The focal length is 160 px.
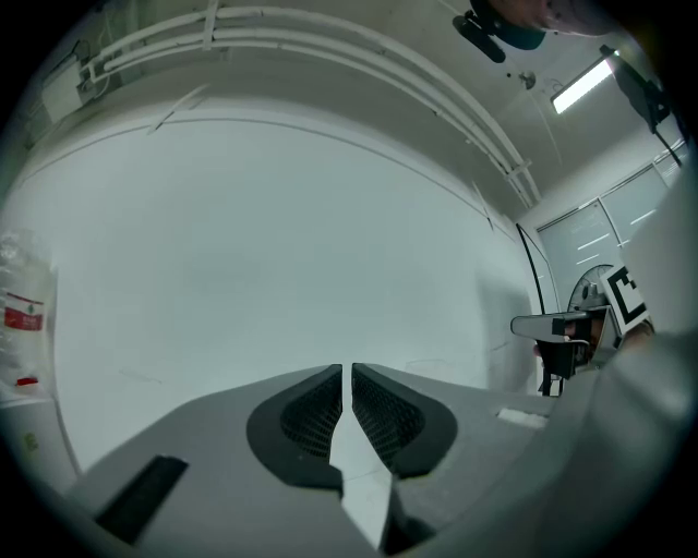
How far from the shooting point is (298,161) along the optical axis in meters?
0.589

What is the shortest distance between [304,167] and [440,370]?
3.175 ft

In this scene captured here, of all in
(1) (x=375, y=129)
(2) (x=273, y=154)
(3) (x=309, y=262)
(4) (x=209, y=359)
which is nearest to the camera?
(4) (x=209, y=359)

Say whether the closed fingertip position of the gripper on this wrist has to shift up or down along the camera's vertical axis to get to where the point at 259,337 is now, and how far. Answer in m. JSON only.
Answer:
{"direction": "down", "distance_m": 0.094}

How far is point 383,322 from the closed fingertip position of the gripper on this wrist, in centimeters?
41.8

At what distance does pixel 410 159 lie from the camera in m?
0.975

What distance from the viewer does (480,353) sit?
65.2 cm

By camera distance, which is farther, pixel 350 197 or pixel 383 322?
pixel 350 197

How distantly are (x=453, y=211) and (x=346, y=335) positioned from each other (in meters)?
1.058

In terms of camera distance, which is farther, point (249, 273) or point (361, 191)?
point (361, 191)

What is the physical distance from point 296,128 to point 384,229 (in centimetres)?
72.7

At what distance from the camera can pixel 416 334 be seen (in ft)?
1.768

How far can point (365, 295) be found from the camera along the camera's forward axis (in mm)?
511

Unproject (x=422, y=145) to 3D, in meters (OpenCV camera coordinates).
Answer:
(0.735, -1.328, 1.304)

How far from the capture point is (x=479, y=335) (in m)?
0.686

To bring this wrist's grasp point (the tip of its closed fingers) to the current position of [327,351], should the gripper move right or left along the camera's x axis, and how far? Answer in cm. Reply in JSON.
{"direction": "left", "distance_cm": 6.5}

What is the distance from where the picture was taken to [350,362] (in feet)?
1.406

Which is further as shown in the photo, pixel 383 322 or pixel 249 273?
pixel 383 322

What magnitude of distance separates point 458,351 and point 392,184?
0.855m

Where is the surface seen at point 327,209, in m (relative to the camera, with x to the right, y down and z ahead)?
(-0.077, -0.244, 0.562)

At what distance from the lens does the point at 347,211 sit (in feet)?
1.946

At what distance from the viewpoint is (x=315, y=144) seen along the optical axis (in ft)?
2.192

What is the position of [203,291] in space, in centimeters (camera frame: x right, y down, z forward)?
(-37.4, 3.5, 34.1)

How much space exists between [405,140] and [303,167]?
3.918 feet

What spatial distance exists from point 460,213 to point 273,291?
1272 mm

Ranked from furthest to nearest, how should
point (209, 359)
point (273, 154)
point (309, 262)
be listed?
point (273, 154) → point (309, 262) → point (209, 359)

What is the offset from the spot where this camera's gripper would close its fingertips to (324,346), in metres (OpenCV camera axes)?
(-0.074, 0.129, 0.308)
